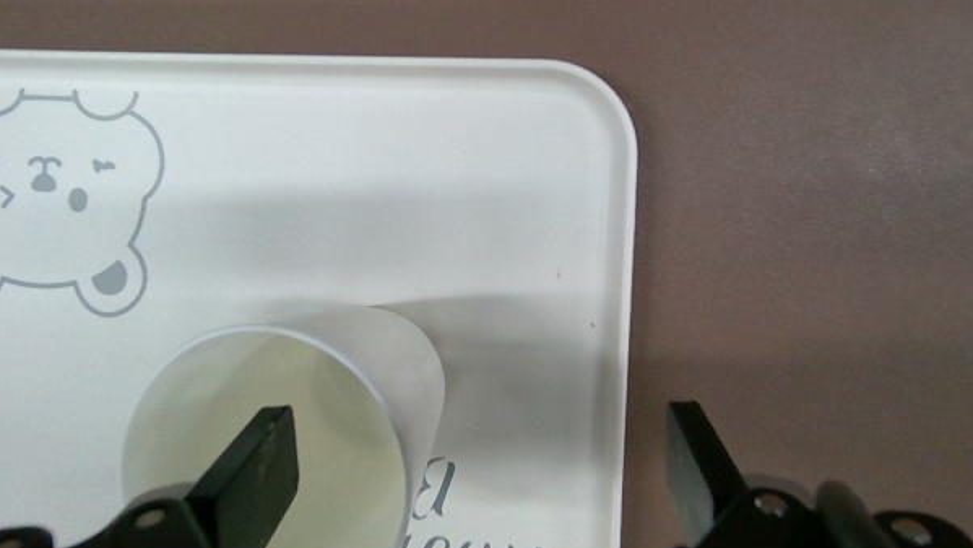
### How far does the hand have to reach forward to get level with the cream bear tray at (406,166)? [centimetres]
8.1

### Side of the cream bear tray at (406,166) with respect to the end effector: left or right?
left

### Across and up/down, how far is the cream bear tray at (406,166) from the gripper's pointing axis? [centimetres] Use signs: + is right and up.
(-3.2, 5.8)

